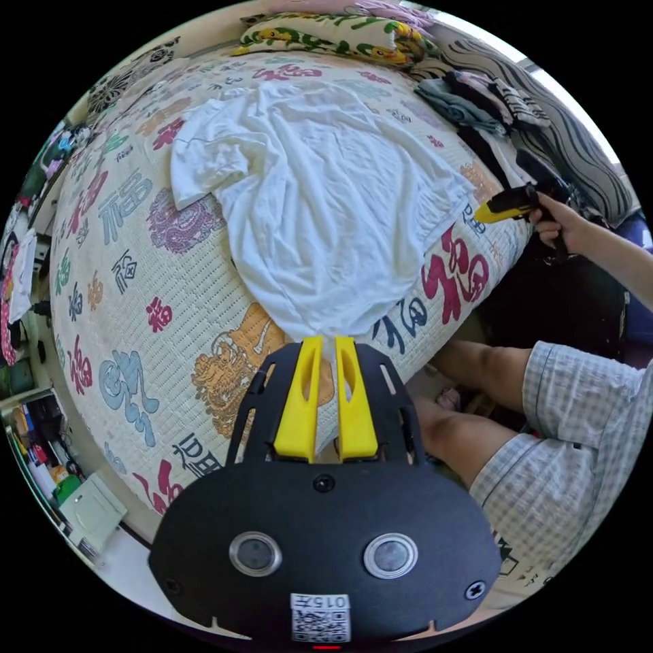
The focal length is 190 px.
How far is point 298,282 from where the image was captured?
10.01 inches

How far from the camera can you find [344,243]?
0.26 m

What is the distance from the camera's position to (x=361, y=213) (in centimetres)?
26.1

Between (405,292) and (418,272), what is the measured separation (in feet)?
0.15

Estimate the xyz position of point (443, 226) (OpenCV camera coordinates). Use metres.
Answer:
(0.223, -0.210, 0.305)

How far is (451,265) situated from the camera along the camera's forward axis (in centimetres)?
31.1

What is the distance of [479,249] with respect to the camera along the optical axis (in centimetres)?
32.9

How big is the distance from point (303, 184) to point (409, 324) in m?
0.28

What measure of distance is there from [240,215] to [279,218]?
0.193ft

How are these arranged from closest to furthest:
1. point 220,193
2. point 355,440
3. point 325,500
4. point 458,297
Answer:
point 325,500, point 355,440, point 220,193, point 458,297

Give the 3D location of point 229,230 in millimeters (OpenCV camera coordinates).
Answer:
(-146, -148, 231)

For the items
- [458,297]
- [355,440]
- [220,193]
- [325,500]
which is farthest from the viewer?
[458,297]

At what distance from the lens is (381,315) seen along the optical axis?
10.91 inches

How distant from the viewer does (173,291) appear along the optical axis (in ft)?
0.76

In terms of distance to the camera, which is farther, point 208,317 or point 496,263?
point 496,263

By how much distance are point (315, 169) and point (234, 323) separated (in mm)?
280

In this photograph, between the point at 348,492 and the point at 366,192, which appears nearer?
the point at 348,492

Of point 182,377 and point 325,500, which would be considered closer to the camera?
point 325,500

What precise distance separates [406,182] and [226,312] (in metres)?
0.38

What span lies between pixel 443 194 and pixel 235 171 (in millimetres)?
406

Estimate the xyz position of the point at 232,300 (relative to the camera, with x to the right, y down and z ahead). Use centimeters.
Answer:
(-14.1, -4.6, 25.1)

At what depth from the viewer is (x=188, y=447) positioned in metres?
0.23

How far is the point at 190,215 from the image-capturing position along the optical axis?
0.747 feet
